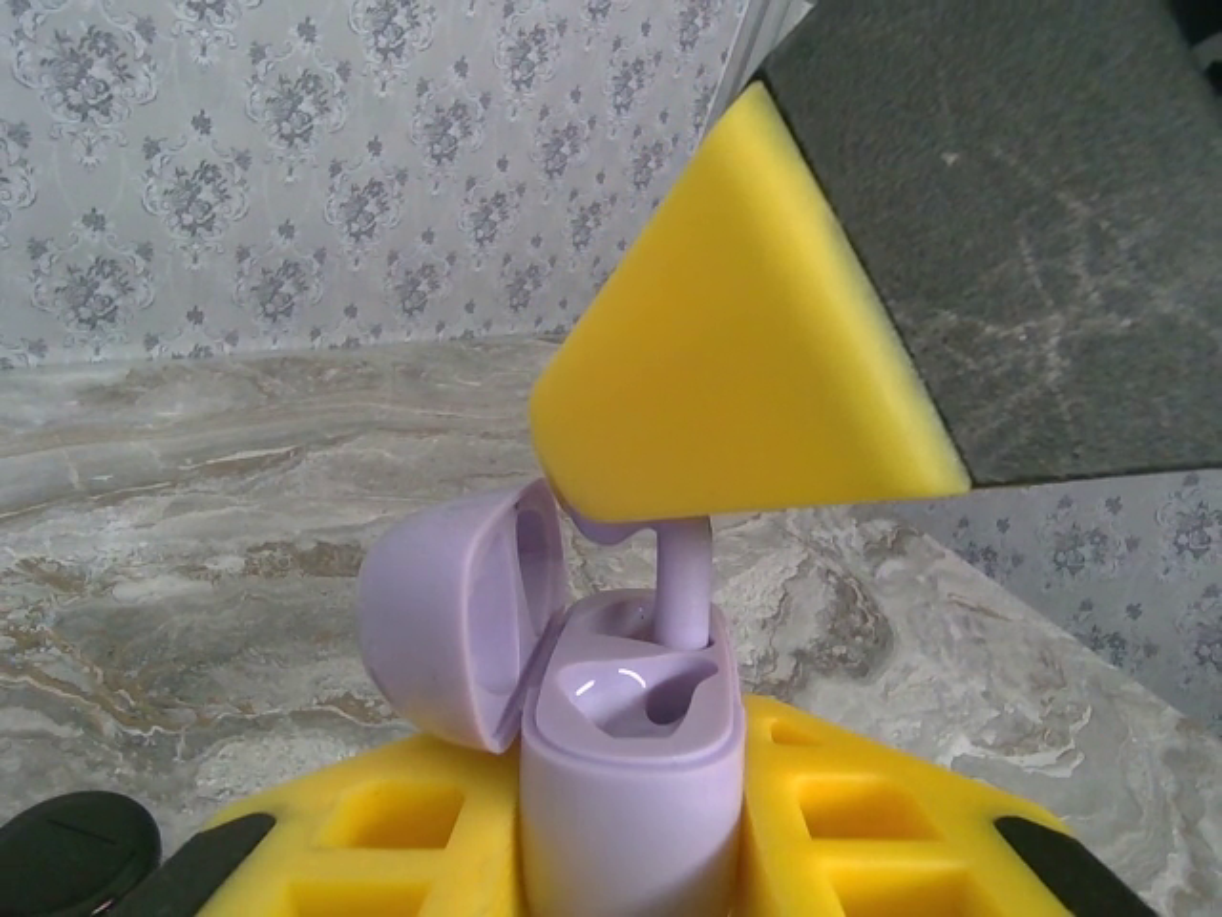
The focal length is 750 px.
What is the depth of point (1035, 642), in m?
0.535
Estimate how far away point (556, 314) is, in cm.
76.7
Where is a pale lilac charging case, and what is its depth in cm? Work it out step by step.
Pixel: (631, 721)
Opposite edges: (388, 699), (739, 699)
Size in pixels = 739 - 388 = 351 px
True size ≈ 3.2 cm
Depth = focal length * true size / size in pixels = 750 * 3.2 / 351 = 6.8 cm
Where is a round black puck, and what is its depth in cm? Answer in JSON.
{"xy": [79, 851], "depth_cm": 22.7}
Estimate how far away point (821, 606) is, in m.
0.491
